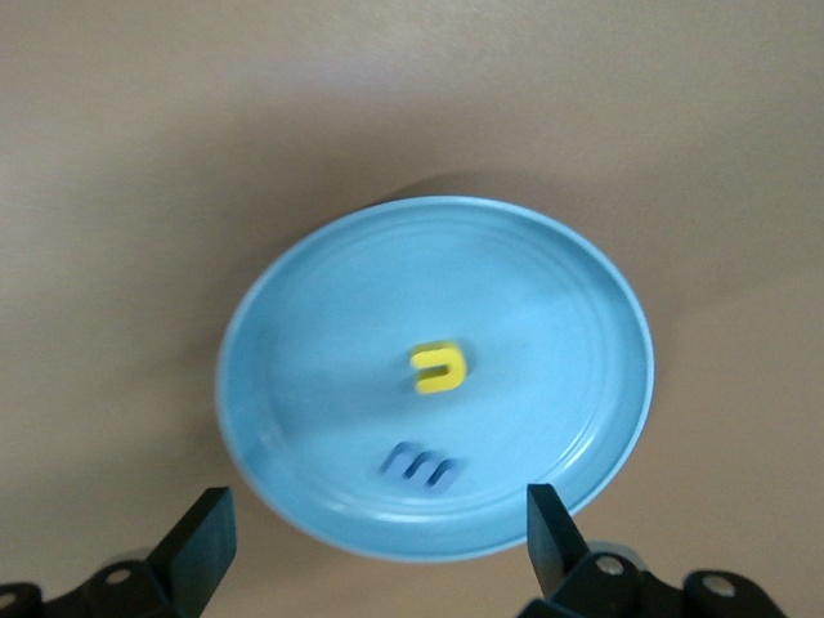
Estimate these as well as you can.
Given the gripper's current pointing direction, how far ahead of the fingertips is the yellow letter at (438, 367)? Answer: 80 mm forward.
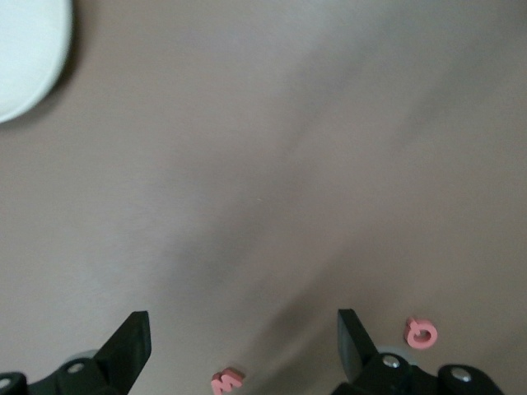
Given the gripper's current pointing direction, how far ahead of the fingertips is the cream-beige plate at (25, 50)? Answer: 116 mm forward.
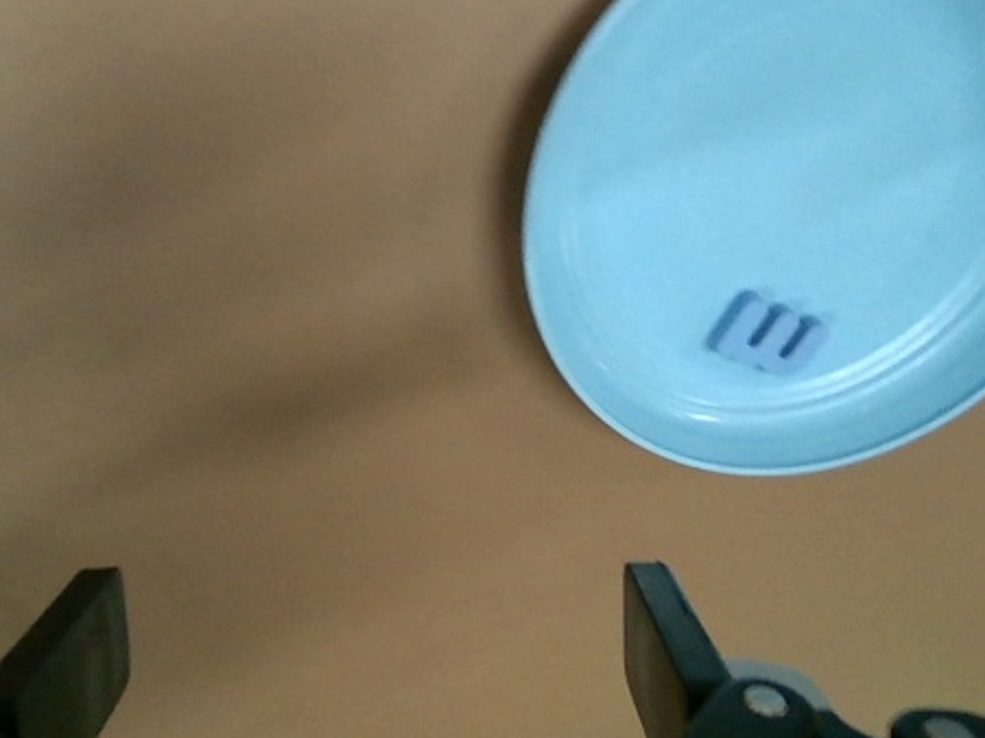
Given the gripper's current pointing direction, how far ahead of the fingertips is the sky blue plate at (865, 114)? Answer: 116 mm forward.
